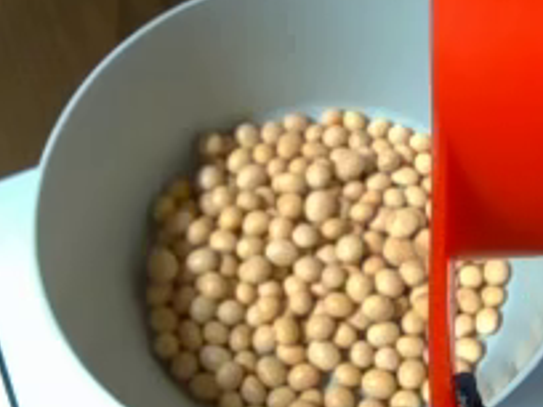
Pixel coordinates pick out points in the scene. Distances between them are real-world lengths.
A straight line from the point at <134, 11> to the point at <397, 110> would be 13.1 cm long.
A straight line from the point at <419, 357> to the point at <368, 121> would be 6.8 cm long.
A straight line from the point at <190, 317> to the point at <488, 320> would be 7.3 cm long.
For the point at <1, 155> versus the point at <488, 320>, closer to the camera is the point at <488, 320>.
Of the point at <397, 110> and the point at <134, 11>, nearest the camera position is the point at <397, 110>.
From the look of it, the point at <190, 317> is 21.9 cm from the camera.
